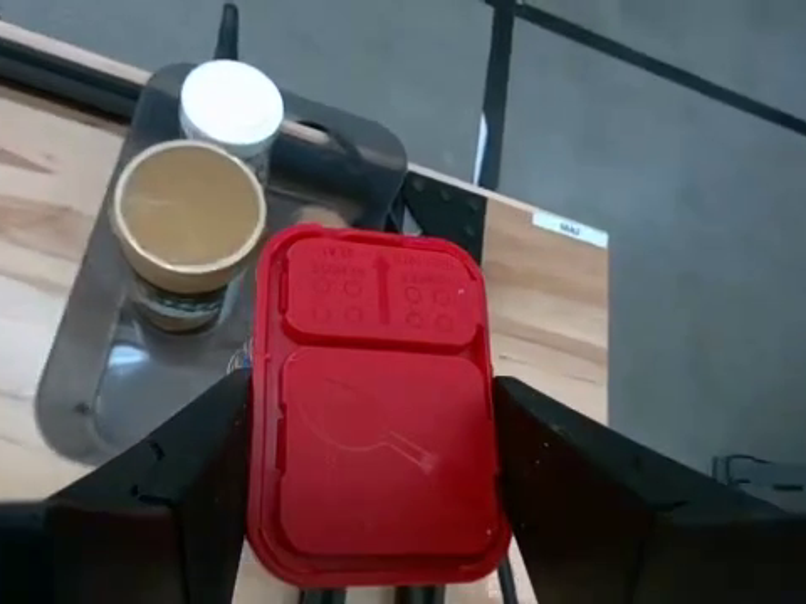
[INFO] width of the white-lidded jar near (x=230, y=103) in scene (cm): 5
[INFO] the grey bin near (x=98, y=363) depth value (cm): 30
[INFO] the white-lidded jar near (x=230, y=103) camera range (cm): 24
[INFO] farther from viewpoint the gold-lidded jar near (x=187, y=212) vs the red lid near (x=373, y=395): gold-lidded jar
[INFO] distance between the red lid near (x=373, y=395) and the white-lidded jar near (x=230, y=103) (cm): 19
